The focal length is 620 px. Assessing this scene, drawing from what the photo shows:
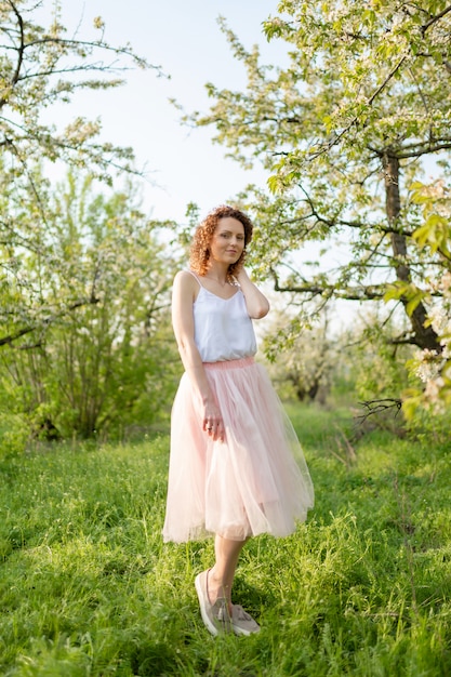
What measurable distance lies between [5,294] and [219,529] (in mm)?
4151

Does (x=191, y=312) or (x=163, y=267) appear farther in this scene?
(x=163, y=267)

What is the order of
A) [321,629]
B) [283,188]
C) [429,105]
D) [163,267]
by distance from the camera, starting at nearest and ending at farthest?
[321,629]
[283,188]
[429,105]
[163,267]

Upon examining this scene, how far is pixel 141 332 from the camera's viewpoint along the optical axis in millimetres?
10805

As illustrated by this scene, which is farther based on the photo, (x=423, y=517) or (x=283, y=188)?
(x=423, y=517)

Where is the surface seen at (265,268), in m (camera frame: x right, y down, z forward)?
(0.39, -0.69, 6.06)

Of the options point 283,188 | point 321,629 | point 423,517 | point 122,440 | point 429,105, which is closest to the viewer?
point 321,629

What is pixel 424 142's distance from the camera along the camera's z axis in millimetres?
6125

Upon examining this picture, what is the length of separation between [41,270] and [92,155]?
217 cm

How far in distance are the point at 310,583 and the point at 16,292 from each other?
445cm

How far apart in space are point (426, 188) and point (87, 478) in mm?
4045

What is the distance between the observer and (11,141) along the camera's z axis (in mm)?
5840

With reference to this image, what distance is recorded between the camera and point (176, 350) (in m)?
12.4

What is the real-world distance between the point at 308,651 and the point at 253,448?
86 cm

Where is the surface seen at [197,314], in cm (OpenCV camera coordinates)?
(-13, -12, 292)

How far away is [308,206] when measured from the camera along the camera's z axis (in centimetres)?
633

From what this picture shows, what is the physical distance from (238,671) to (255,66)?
7.11 meters

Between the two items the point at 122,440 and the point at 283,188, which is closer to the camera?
the point at 283,188

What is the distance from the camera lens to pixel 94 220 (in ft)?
32.9

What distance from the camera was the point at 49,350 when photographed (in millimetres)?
8938

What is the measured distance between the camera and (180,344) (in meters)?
2.89

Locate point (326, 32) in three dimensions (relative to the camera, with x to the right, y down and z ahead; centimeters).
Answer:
(77, -234, 472)

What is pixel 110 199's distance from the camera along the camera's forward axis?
10695 mm
